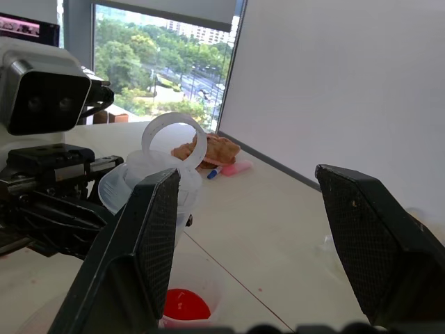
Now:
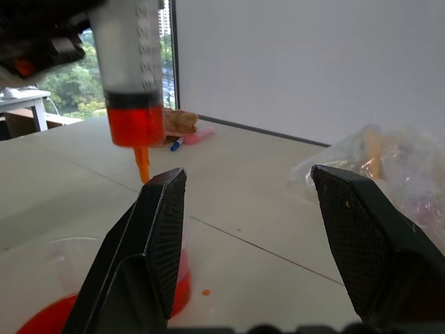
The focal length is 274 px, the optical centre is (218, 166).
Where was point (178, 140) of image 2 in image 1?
[216, 169]
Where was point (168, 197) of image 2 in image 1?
on the gripper
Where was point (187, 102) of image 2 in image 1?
[231, 127]
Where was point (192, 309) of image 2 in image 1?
out of view
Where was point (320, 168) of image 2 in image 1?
on the gripper
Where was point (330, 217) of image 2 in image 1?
on the gripper
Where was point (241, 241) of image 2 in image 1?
[261, 307]
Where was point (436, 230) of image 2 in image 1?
out of view
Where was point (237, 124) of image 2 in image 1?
[275, 162]
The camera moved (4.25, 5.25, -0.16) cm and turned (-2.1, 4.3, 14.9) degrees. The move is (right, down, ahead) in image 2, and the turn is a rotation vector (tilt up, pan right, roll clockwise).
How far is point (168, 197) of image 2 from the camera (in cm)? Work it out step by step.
Same point in image 1: it moves with the camera, so can't triangulate
Depth: about 7.7 cm
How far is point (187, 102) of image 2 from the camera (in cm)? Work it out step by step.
Same point in image 1: (231, 127)
Lens distortion: small
With the camera's turn undone = (231, 127) rotated by (2.1, -4.3, -14.9) degrees = (199, 117)
Shift in y = 117 - 102 = 15 px
Pixels from centre = 117 - 166 = -49 px
Depth = (focal length * move down - pixels from centre * move ahead) / shift = (274 * 5.25 - (-49) * (-0.16)) / 15 = (1438.5 - 7.84) / 15 = 1430.66 / 15 = 95.4 cm
